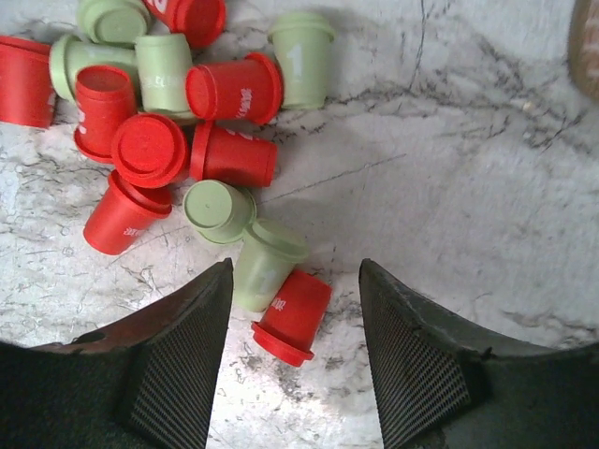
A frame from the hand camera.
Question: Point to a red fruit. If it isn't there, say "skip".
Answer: skip

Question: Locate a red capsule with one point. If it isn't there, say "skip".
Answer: (x=292, y=315)

